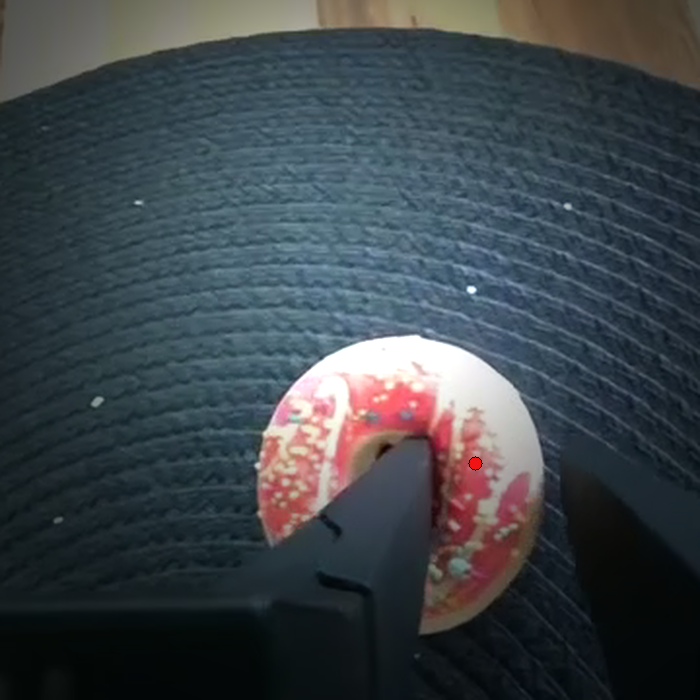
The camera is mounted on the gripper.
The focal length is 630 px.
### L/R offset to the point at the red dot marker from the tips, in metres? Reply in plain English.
My estimate is 0.006 metres left.

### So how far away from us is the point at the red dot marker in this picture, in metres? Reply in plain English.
Its depth is about 0.100 metres.

